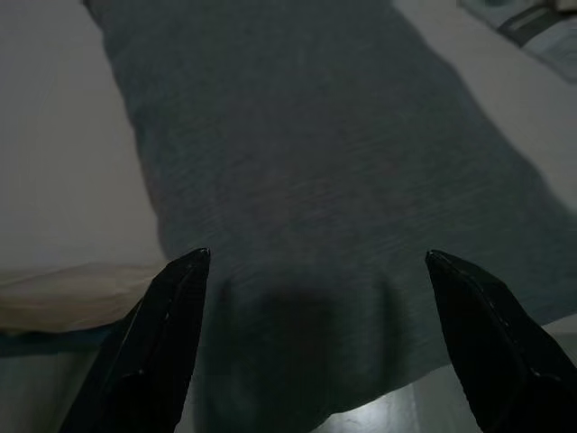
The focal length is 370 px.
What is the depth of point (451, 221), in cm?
18.7
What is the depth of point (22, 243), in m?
0.34
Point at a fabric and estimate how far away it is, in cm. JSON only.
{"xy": [315, 149], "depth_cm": 20.1}
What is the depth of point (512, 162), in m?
0.21
